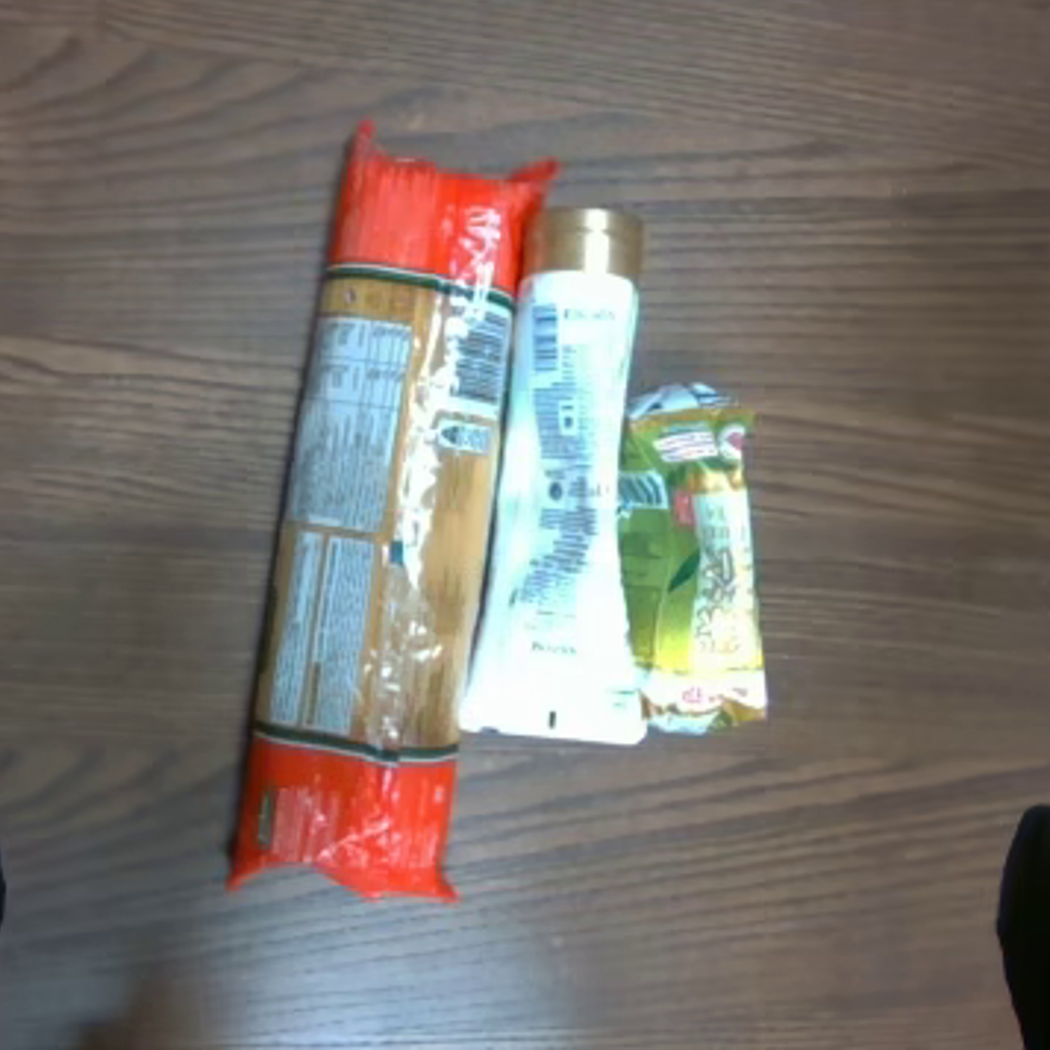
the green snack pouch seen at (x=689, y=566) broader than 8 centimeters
no
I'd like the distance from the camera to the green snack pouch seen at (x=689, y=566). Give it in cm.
about 37.4 centimeters
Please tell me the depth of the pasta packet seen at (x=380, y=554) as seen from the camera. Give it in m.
about 0.361 meters
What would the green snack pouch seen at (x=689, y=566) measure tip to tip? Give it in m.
about 0.139 meters
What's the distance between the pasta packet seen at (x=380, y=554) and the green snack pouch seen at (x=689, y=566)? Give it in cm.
about 12.0 centimeters
